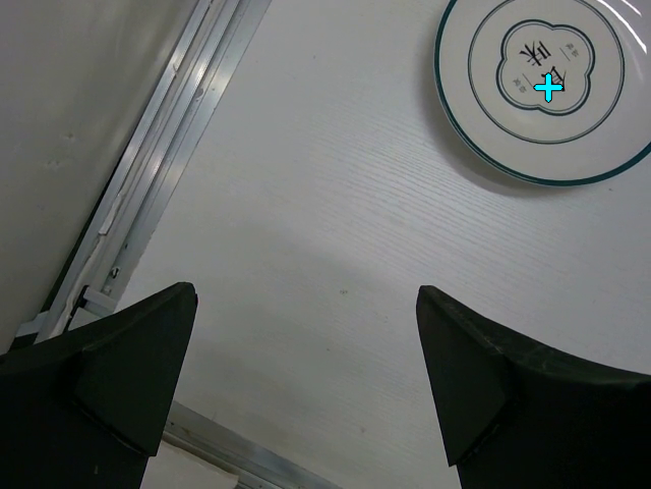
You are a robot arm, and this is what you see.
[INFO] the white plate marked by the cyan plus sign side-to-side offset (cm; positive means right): 17.4
